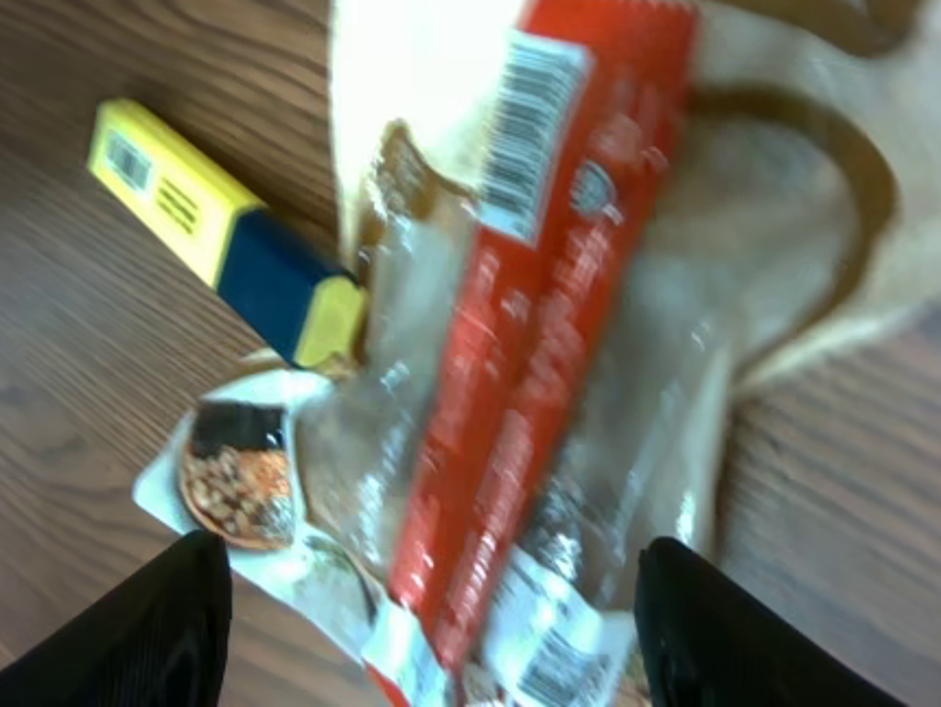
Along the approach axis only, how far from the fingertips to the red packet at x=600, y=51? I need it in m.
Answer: 0.045
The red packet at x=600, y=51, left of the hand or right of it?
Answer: right
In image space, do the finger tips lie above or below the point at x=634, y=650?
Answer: above
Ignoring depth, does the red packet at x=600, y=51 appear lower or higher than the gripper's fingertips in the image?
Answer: higher
